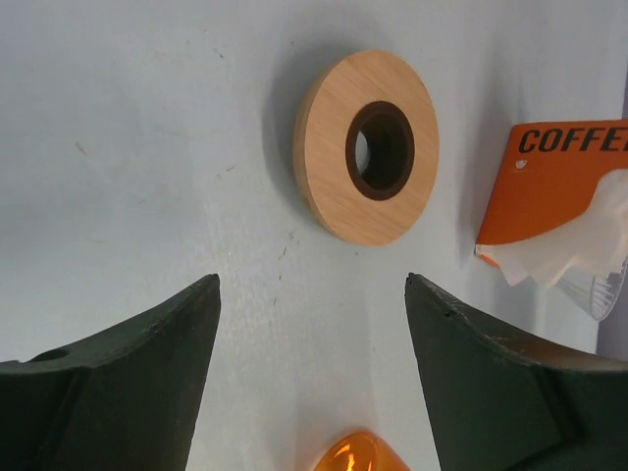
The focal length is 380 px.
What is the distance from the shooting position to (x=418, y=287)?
0.134 meters

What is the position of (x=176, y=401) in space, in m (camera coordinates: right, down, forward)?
(-0.038, 0.044, 0.103)

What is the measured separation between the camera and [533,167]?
1.155 ft

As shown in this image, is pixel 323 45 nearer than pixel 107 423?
No

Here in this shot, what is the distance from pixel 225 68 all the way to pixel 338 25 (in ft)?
0.275

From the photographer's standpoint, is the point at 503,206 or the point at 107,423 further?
the point at 503,206

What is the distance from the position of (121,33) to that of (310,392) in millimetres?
238

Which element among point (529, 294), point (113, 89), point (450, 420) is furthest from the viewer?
point (529, 294)

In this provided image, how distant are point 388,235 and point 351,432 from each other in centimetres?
16.5

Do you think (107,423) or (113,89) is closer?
(107,423)

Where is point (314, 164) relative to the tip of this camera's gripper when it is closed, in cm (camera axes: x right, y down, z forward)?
(0.0, -5.8, 6.2)

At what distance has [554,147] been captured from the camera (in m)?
0.342

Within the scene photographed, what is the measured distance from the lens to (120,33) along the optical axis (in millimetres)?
166

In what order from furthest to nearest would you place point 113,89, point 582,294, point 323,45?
point 582,294 → point 323,45 → point 113,89

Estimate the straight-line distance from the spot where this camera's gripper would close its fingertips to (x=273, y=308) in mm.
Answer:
97

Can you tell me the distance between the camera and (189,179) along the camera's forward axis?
0.638ft

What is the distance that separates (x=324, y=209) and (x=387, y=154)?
71 millimetres

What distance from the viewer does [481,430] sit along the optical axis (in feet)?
0.275

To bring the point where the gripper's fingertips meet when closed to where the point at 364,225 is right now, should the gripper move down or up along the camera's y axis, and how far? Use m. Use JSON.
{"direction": "up", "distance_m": 0.026}

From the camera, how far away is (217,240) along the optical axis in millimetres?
209

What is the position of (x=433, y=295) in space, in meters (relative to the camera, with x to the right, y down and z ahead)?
(0.036, 0.018, 0.120)

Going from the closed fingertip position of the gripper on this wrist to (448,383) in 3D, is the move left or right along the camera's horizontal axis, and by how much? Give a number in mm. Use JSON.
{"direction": "right", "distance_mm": 38}

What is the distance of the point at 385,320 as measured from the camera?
12.13 inches

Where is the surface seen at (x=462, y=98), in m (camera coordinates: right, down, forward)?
(0.124, -0.119, 0.324)

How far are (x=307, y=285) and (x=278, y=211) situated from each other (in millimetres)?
55

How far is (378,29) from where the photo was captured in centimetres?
25.5

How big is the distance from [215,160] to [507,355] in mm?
169
